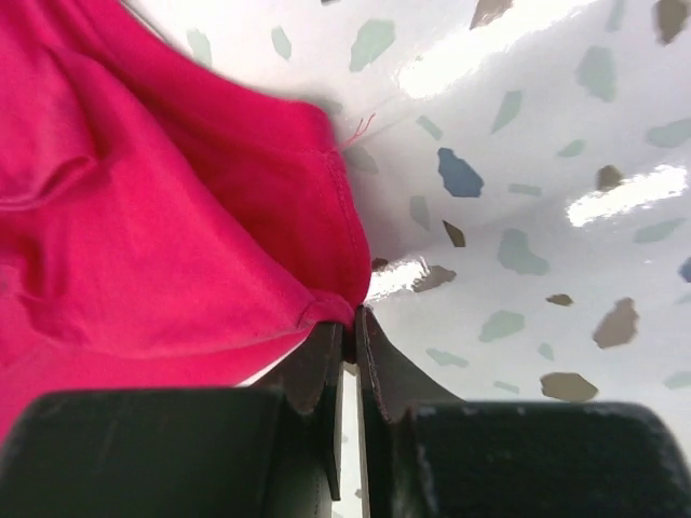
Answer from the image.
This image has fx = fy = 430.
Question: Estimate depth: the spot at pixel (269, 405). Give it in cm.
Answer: roughly 3.6 centimeters

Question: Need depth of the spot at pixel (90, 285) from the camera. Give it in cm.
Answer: roughly 22.5 centimeters

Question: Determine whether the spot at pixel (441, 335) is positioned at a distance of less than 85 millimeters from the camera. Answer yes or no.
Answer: no

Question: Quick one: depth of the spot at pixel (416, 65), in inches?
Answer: roughly 5.8 inches

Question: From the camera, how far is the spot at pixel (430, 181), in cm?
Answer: roughly 16.1 centimeters

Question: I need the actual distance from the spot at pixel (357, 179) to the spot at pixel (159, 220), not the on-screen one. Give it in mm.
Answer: roughly 97 millimeters

